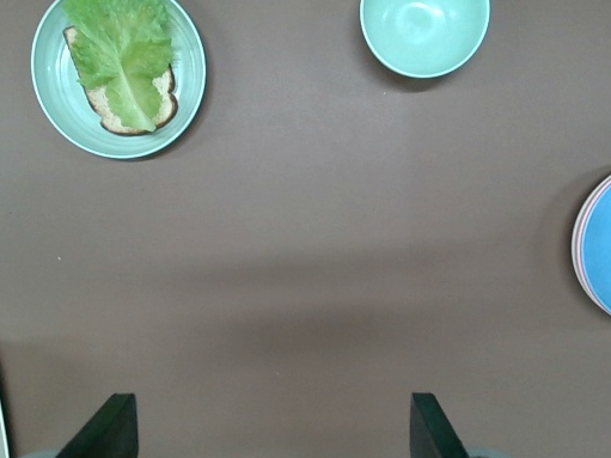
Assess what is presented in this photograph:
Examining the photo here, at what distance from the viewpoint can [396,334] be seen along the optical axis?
0.576m

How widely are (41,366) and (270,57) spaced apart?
0.484m

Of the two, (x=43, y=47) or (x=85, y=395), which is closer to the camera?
(x=43, y=47)

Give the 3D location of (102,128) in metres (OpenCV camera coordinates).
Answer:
(-0.239, -0.118, 0.541)

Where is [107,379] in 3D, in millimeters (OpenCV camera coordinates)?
(-255, 194, 592)

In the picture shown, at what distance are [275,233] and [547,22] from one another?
0.398 metres

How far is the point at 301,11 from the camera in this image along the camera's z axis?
531 millimetres

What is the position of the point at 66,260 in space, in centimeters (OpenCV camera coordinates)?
(-29.8, 3.9, 57.3)

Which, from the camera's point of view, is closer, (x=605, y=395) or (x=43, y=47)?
(x=43, y=47)

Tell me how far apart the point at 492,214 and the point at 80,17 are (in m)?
0.519

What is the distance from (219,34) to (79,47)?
15.6 centimetres

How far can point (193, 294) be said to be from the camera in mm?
575

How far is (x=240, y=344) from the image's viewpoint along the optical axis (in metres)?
0.582

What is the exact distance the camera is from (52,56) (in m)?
0.529

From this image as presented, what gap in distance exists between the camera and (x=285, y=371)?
0.585 metres

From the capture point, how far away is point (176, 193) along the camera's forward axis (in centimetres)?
56.0

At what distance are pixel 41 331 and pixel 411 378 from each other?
475 millimetres

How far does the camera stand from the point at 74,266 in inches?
22.58

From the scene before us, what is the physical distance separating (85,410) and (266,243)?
1.068 ft

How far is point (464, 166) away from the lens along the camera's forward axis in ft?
1.805
